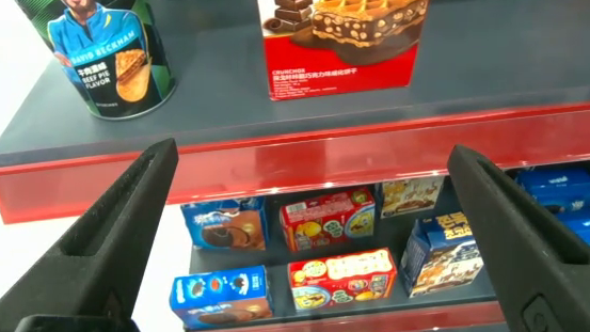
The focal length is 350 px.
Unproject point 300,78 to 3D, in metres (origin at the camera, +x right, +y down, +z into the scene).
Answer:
(0.003, -0.056, 0.225)

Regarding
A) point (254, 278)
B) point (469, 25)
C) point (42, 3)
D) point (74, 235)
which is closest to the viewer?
point (74, 235)

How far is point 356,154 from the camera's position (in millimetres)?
225

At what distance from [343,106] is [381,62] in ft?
0.117

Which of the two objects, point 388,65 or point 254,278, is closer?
point 388,65

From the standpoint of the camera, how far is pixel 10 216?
0.224 m

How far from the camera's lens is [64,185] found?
21.8 cm

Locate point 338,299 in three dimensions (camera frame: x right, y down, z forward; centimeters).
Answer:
(6.1, 18.8, 48.8)

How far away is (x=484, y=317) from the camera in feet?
1.701

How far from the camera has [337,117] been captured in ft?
0.737

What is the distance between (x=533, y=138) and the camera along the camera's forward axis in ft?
0.754

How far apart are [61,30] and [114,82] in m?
0.038

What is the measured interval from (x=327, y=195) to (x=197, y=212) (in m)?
0.200

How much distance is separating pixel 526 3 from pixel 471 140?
168mm

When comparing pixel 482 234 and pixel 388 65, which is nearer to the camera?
pixel 482 234

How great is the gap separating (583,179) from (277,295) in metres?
0.469

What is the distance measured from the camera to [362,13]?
0.194m

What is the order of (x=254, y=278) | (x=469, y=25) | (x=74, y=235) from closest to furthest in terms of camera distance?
1. (x=74, y=235)
2. (x=469, y=25)
3. (x=254, y=278)

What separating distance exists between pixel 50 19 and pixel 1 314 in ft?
0.596

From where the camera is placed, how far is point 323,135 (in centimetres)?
21.7

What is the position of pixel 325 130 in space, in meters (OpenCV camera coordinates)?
(0.020, -0.022, 0.223)

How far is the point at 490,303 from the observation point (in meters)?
0.500

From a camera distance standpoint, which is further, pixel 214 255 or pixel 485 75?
pixel 214 255
